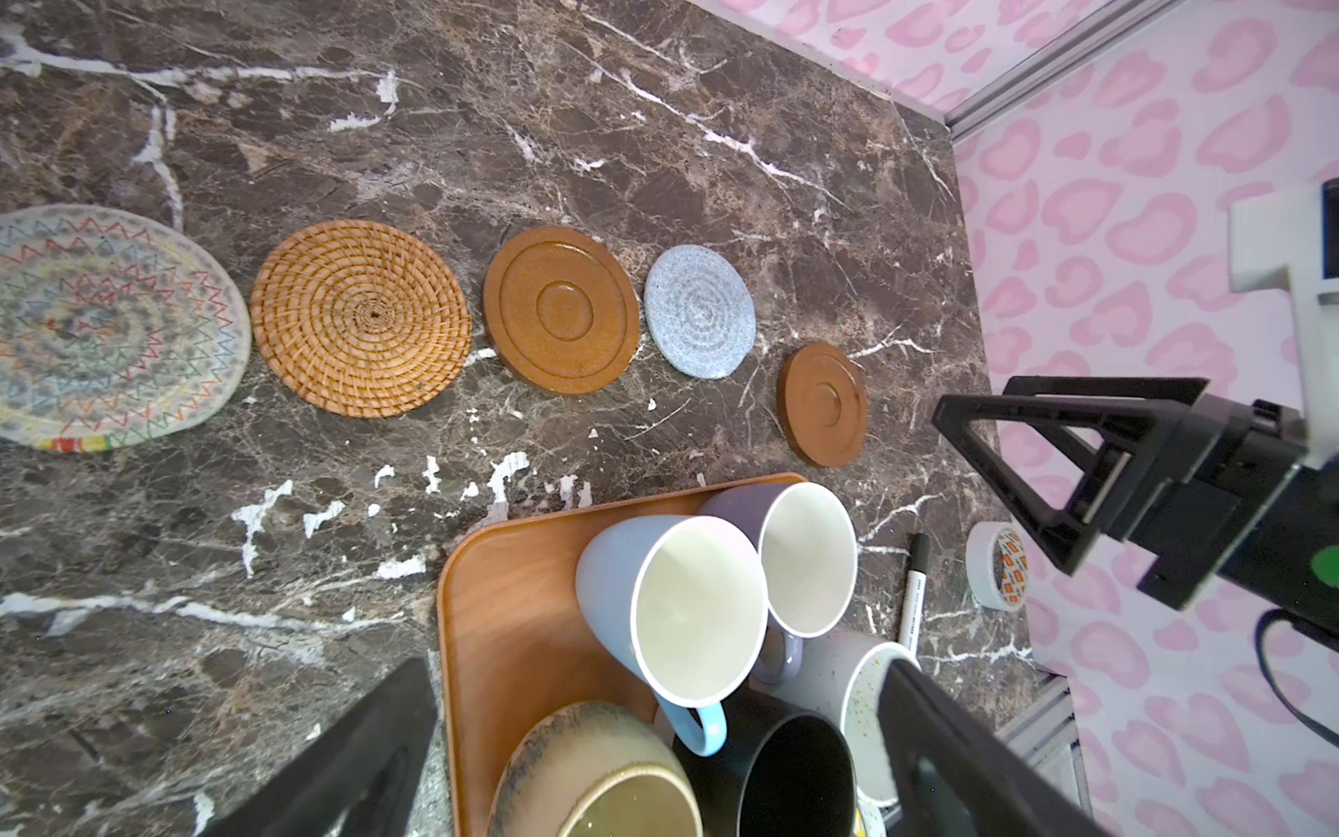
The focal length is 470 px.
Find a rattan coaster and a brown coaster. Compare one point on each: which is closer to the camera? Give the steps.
Rattan coaster: at (360, 315), depth ≈ 26.3 cm
Brown coaster: at (560, 300), depth ≈ 32.2 cm
Comparison: 26.3 < 32.2
Closer to the camera: rattan coaster
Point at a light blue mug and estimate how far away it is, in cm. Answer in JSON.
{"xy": [671, 582], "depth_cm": 29.0}
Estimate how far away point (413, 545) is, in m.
0.267
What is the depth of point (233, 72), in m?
0.253
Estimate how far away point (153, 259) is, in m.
0.222
